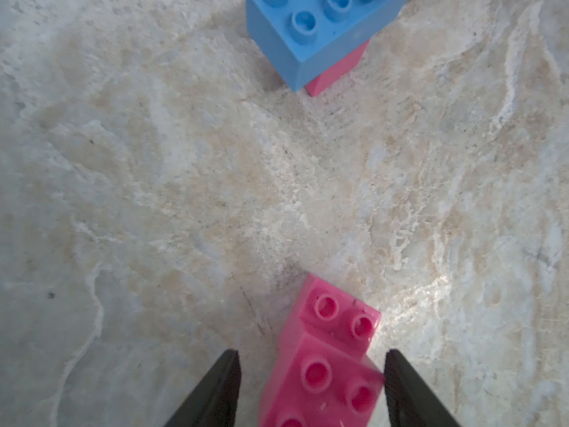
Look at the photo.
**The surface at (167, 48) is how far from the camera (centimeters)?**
Around 13.3cm.

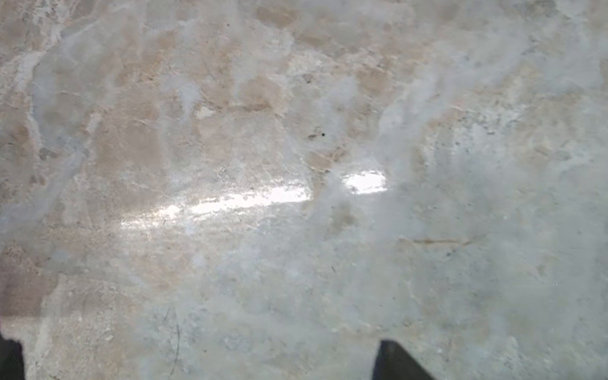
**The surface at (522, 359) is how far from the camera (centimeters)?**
Around 25.5cm.

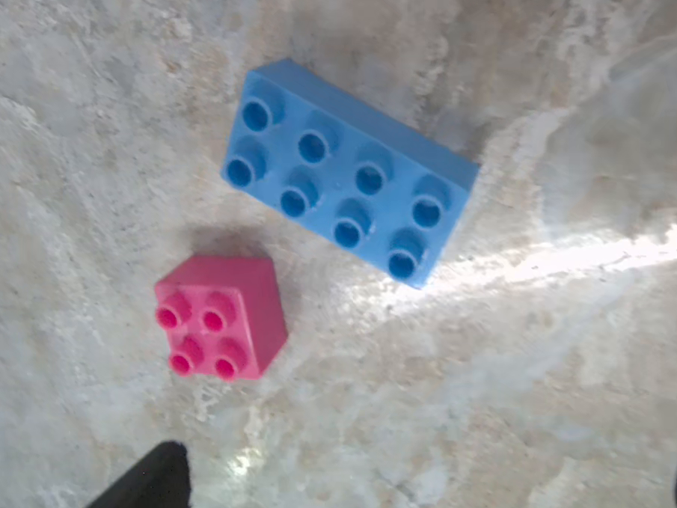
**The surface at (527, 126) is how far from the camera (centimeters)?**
Around 12.6cm.

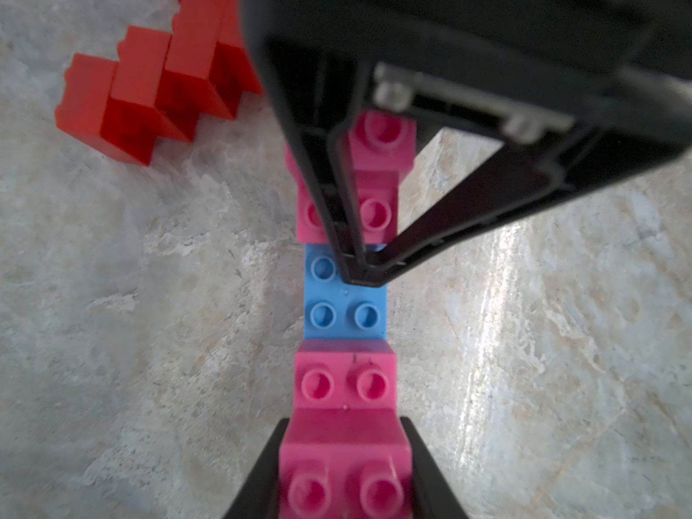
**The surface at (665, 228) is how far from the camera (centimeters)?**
Around 15.2cm.

